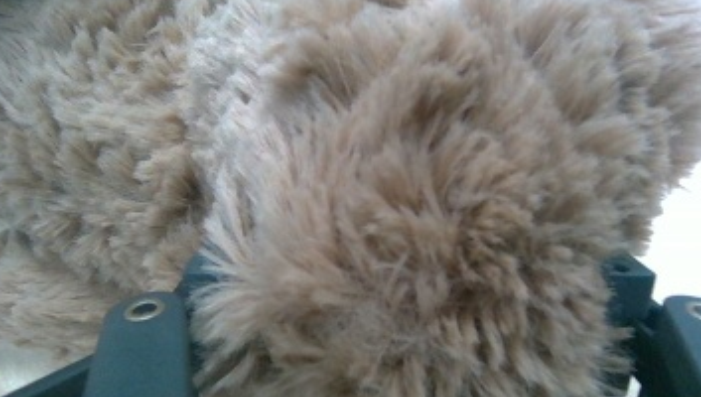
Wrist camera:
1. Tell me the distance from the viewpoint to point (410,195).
6.8 centimetres
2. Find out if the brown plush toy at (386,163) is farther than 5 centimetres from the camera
yes
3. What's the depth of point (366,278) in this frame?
6.8 centimetres
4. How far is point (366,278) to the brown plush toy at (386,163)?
1.8 centimetres
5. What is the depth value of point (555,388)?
6.6 centimetres
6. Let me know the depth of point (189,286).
7.6 centimetres
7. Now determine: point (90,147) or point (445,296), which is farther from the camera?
point (90,147)
